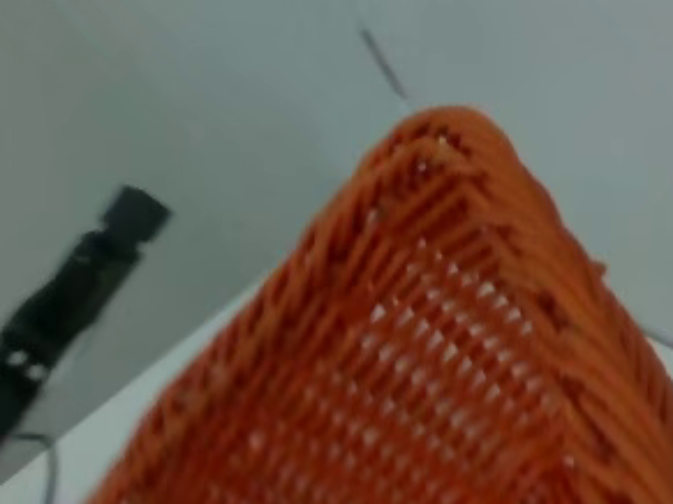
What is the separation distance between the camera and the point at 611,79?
520 mm

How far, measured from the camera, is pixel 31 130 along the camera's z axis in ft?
3.852

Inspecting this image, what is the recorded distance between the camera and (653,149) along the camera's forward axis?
1.744 ft

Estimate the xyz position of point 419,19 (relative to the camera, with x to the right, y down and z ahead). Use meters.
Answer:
(0.038, -0.107, 0.636)

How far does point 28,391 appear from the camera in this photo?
67.0cm

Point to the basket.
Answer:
[419,500]

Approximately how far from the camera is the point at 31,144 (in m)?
1.175

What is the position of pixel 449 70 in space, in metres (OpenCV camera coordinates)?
(0.053, -0.085, 0.647)

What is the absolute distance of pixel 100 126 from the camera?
1208 mm

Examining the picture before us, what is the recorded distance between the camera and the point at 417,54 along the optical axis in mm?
669

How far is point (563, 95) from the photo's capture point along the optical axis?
0.565m
